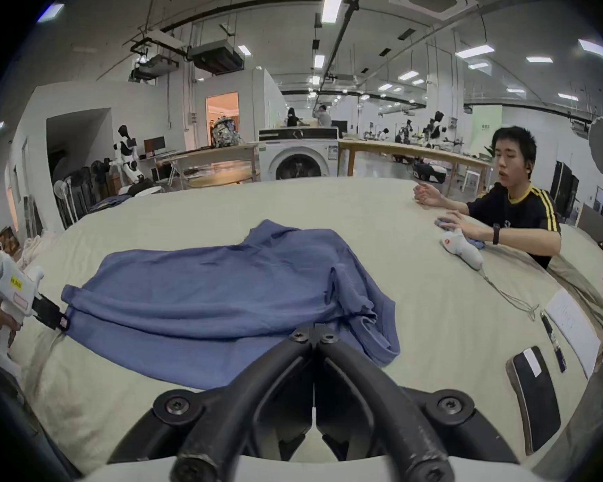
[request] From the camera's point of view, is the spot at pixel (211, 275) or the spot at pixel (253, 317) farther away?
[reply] the spot at pixel (211, 275)
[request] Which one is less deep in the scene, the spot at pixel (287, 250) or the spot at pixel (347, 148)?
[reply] the spot at pixel (287, 250)
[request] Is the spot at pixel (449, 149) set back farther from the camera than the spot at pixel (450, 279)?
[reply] yes
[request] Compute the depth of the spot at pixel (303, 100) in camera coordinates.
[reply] approx. 661.8 cm
